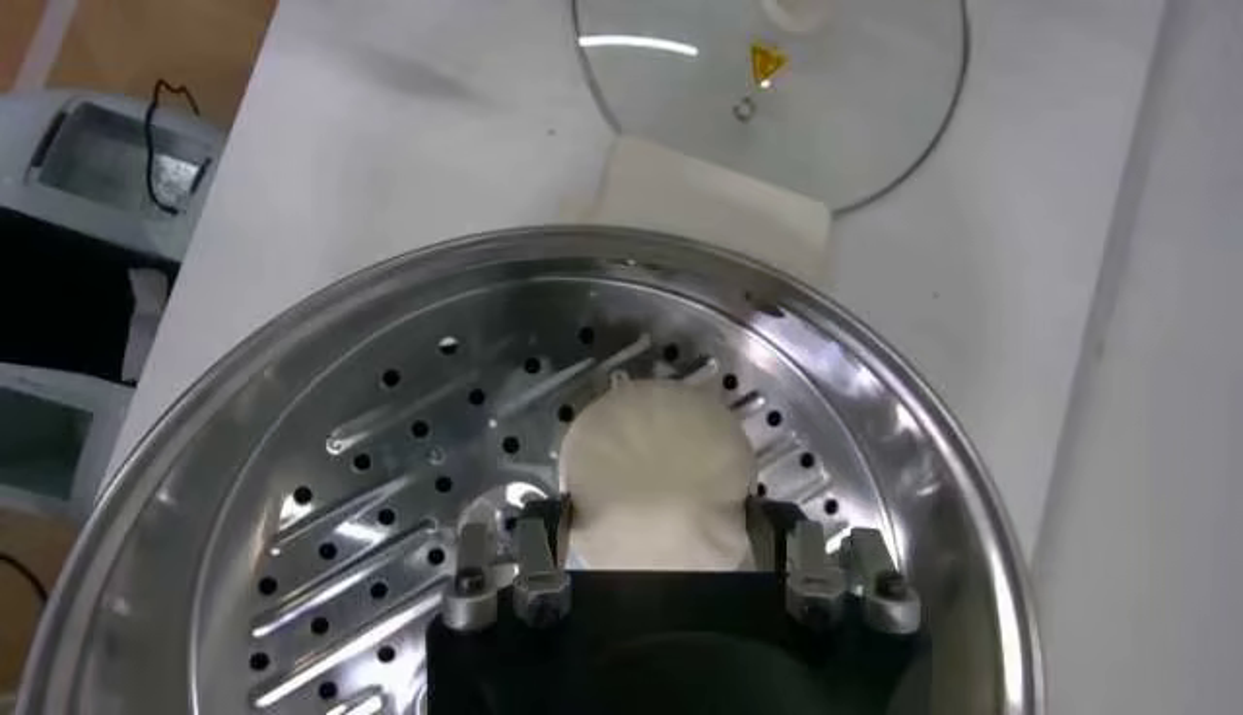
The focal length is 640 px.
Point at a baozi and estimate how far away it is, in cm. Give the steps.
Location: (653, 476)
Opposite edges: (560, 472), (756, 472)
Span in the image = 756 - 560 = 196 px
Physical span: about 7.2 cm
Depth = focal length * physical span / span in the image = 640 * 7.2 / 196 = 23.5 cm
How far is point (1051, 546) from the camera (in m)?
0.44
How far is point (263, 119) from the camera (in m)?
0.39
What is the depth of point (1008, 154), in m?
0.46
